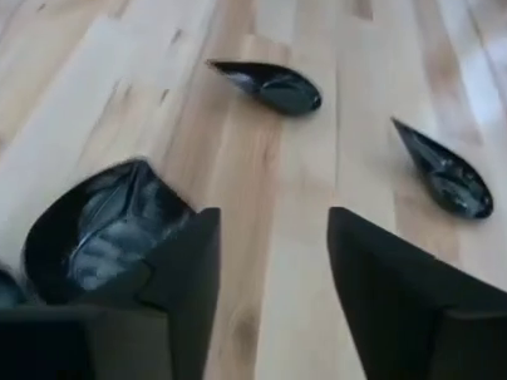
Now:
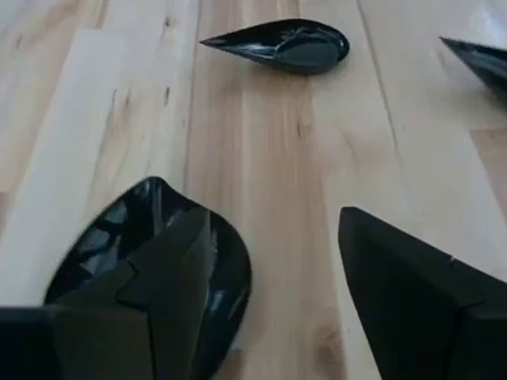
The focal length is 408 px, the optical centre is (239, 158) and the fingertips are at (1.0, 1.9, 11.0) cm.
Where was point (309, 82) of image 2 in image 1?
[282, 120]
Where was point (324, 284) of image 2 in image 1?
[257, 271]
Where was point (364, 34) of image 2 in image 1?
[335, 96]
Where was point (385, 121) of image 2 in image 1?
[333, 167]
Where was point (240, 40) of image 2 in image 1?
[235, 69]
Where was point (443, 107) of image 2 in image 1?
[379, 169]
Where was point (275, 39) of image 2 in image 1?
[265, 78]
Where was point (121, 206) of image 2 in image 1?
[108, 176]
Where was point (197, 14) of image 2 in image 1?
[205, 36]
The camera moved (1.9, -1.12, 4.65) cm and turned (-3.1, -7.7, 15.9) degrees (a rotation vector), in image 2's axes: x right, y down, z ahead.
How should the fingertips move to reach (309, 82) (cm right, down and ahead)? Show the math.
Match in image 1: (282, 120)
Lens distortion: small
Without the rotation = (282, 120) rotated by (3.1, 7.7, -15.9) degrees = (323, 78)
Disparity in x = 323 − 309 = 14 px
Pixels from centre = 323 − 239 = 84 px
Depth = (focal length × move right − pixels from centre × move ahead) / disparity = (408 × 1.9 − 84 × 4.65) / 14 = (775.2 − 390.6) / 14 = 384.6 / 14 = 27.5 cm
Right of the camera = (x − centre x) × depth / focal length = (309 − 239) × 27.5 / 408 = 4.7 cm
Down from the camera = (y − centre y) × depth / focal length = (82 − 158) × 27.5 / 408 = -5.1 cm
Offset = (right, down, depth) − fingertips = (4.7, -5.1, 27.5) − (1.0, 1.9, 11.0) = (3.7, -7.0, 16.5) cm
Is that point where the fingertips would close? no
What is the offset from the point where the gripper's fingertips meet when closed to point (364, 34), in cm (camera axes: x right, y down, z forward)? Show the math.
Match in image 1: (335, 96)
Lens distortion: small
Without the rotation = (335, 96) rotated by (3.1, 7.7, -15.9) degrees = (371, 37)
Disparity in x = 371 − 364 = 7 px, too small to triangulate
Estimated depth ≈ 29.5 cm
Right of the camera = (x − centre x) × depth / focal length = (364 − 239) × 29.5 / 408 = 9.0 cm
Down from the camera = (y − centre y) × depth / focal length = (34 − 158) × 29.5 / 408 = -9.0 cm
Offset = (right, down, depth) − fingertips = (9.0, -9.0, 29.5) − (1.0, 1.9, 11.0) = (8.0, -10.9, 18.5) cm
Is that point where the fingertips would close? no
